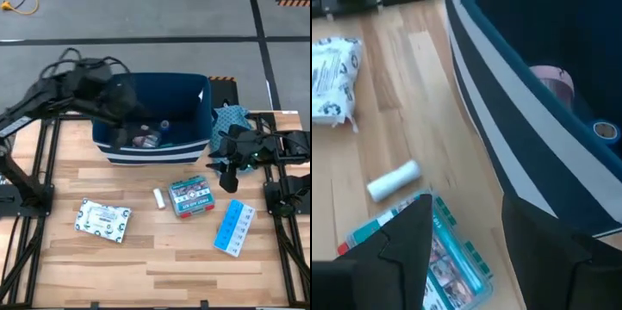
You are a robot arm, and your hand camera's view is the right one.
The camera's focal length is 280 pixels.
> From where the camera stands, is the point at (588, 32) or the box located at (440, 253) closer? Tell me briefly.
The box located at (440, 253) is nearer.
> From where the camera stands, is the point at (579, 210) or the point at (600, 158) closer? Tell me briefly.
The point at (600, 158) is nearer.
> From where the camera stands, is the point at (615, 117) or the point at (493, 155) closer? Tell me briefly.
The point at (493, 155) is nearer.
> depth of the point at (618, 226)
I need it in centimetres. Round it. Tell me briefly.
16cm, roughly.
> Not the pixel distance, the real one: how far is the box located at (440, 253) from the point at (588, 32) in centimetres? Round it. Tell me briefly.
It's about 41cm.
